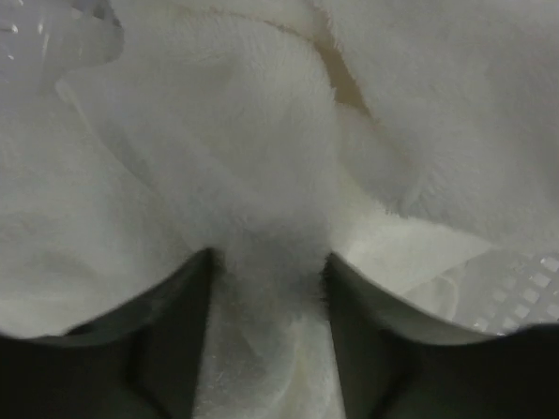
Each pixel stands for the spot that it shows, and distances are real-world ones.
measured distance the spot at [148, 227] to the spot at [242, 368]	69 millimeters
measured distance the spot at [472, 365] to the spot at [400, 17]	100 millimeters
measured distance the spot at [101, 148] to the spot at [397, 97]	118 millimeters
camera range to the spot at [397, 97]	117 millimeters
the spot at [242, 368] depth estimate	144 millimeters
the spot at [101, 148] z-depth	152 millimeters
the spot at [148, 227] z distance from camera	153 millimeters
